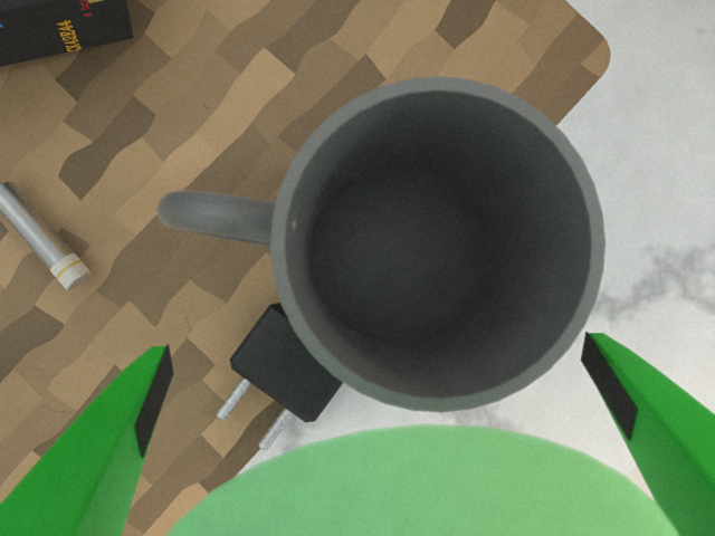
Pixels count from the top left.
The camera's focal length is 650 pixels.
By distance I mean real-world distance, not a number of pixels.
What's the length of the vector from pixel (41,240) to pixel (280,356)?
approx. 3.8 inches
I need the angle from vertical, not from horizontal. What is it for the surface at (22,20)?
approx. 0°
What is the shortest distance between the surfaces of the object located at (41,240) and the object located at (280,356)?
approx. 2.4 inches
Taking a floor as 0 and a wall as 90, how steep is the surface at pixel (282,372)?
approx. 0°
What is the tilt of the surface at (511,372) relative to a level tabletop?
approx. 90°
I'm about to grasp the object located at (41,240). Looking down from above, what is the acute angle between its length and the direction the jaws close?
approx. 51°
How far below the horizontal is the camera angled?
approx. 89°
